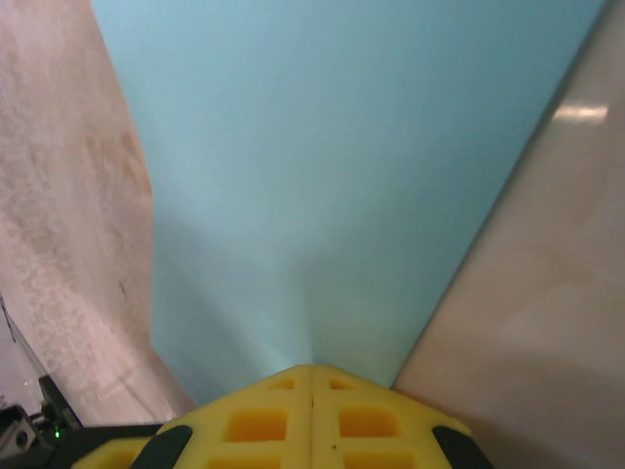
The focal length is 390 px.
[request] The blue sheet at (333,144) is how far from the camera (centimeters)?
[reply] 7.1
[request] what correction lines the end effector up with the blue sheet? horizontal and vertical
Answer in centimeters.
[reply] right by 0.3 / up by 5.7
